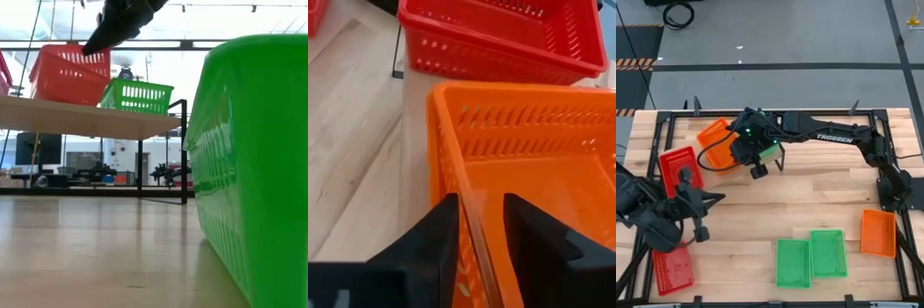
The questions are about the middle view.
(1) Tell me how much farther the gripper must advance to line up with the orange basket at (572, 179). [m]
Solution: The orange basket at (572, 179) is 0.098 m ahead.
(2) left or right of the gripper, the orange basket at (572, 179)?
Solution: I'm going with right.
